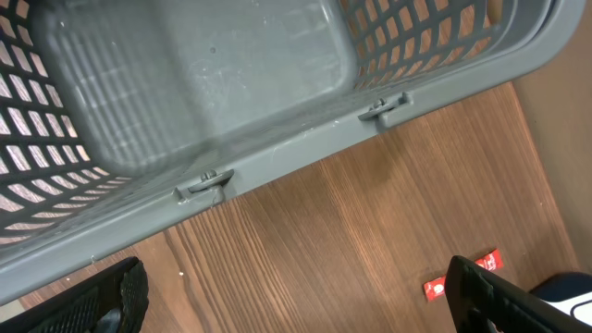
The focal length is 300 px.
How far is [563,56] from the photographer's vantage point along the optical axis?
1.434 ft

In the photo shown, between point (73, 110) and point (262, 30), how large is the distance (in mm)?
247

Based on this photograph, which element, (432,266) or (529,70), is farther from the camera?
(432,266)

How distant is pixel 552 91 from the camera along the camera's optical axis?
1.551ft

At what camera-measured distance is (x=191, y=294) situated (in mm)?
409

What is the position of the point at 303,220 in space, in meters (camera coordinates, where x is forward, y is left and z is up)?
(0.441, -0.011, -0.078)

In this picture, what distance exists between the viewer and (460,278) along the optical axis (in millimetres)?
86

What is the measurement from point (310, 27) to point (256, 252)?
32.0 cm

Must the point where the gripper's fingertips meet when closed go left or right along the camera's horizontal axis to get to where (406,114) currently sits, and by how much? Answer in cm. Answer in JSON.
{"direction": "right", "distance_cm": 6.1}

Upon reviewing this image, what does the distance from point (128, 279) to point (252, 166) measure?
81 millimetres

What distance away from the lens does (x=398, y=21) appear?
31.0 centimetres

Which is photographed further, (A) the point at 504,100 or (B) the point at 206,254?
(A) the point at 504,100

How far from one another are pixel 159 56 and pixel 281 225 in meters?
0.274

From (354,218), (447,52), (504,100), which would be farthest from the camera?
(504,100)

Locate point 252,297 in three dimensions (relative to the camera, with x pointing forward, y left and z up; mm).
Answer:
(427, 62, -186)

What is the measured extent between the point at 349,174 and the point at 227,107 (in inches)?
7.94

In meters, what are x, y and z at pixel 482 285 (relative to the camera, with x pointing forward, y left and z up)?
(0.075, -0.047, -0.030)

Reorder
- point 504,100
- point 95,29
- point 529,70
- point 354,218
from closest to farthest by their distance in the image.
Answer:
point 529,70 → point 95,29 → point 354,218 → point 504,100

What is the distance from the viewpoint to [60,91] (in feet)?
1.116

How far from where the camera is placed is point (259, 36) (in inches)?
15.53

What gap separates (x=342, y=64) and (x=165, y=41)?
0.232 meters

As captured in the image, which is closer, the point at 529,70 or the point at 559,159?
the point at 529,70

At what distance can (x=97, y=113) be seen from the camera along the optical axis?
35.7 cm

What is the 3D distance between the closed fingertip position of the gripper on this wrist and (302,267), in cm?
36.5

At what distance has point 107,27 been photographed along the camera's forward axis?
1.169 ft

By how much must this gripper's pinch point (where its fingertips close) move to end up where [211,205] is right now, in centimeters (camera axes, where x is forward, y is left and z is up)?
(5.0, 4.0, 1.5)

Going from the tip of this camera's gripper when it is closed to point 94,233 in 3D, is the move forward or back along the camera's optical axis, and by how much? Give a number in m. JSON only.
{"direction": "forward", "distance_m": 0.039}
